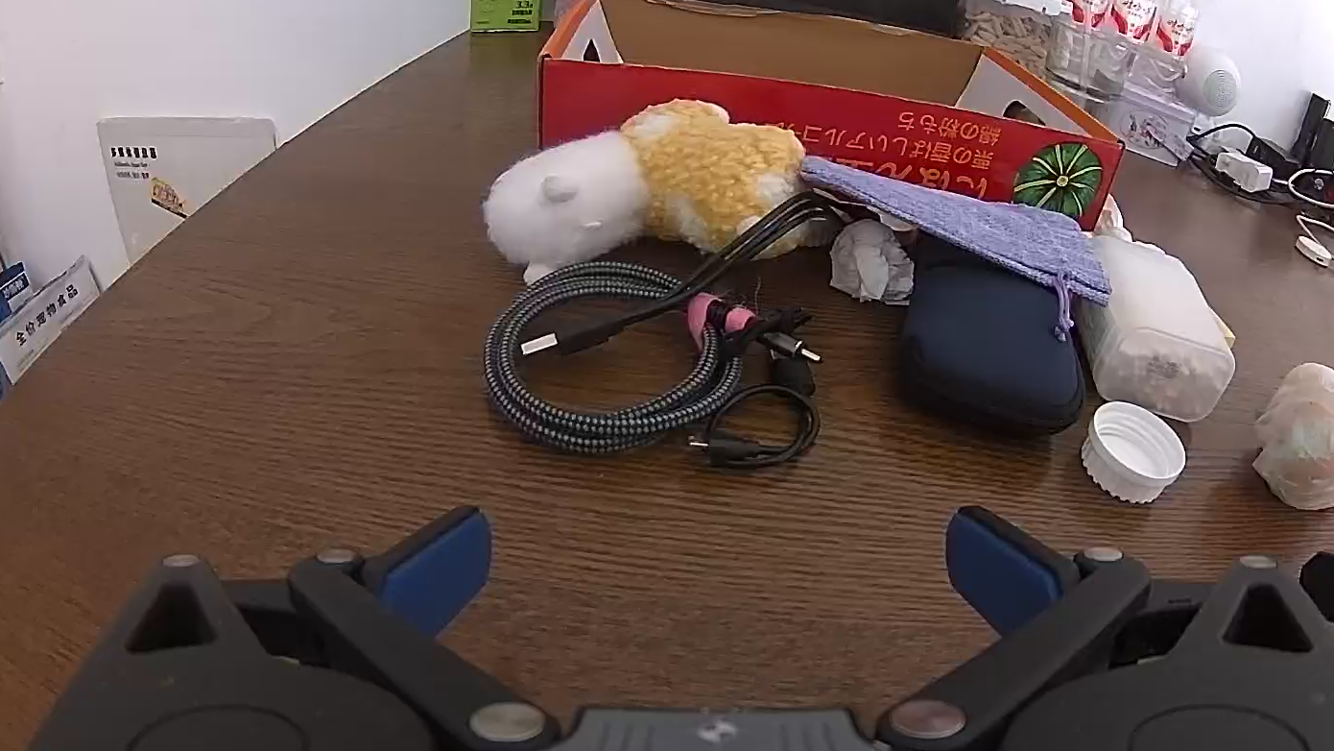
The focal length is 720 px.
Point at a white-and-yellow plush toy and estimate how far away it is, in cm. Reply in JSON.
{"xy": [650, 181], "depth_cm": 28.6}
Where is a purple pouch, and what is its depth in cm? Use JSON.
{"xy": [966, 227], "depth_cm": 27.2}
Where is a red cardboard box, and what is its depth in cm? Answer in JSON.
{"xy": [821, 125], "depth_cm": 34.2}
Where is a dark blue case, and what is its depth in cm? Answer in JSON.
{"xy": [991, 347], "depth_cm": 24.1}
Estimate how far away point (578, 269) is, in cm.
27.3
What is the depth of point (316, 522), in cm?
17.9
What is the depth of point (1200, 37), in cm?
66.2
